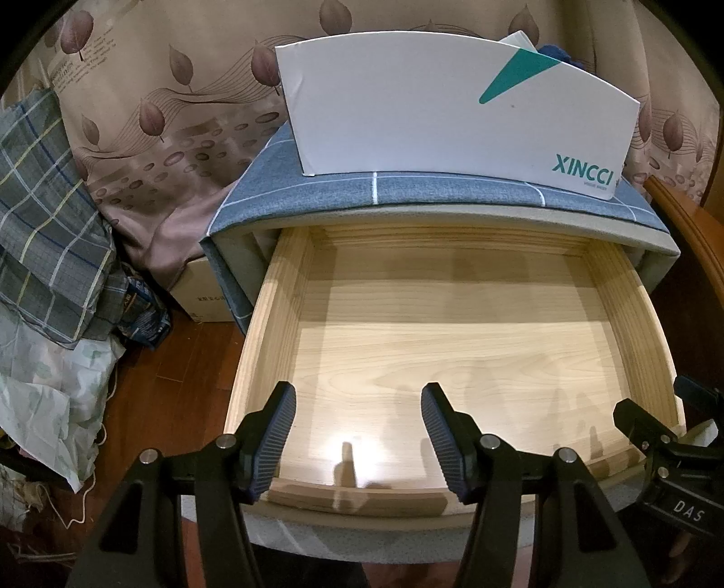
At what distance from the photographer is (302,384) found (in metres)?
0.249

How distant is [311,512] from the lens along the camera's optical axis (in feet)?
0.423

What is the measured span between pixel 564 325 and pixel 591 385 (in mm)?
77

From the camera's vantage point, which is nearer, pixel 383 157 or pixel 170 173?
pixel 383 157

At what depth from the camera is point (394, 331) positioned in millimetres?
273

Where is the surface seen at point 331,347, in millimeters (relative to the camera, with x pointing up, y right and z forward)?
(-34, -26, 269)

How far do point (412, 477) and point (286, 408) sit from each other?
154 millimetres

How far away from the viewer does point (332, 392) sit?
244 mm

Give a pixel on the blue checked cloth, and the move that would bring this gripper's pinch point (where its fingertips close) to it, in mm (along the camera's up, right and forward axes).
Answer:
(407, 192), offset (112, 32, 36)

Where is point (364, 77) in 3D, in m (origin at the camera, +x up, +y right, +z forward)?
(0.153, 0.004, 0.133)

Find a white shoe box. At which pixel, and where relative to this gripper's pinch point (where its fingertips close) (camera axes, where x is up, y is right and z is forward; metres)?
[452,108], offset (0.173, 0.064, 0.013)

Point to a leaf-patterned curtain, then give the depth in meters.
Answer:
(158, 113), 0.335 meters

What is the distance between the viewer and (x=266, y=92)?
0.364 meters

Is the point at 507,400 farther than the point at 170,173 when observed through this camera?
No

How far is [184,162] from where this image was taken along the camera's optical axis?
452mm

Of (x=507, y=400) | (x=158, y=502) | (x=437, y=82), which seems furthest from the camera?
(x=507, y=400)

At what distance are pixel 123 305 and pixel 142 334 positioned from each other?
13.6cm

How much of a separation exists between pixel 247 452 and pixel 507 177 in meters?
0.239

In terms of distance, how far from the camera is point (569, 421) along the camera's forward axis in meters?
0.198

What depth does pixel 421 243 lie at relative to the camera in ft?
1.088
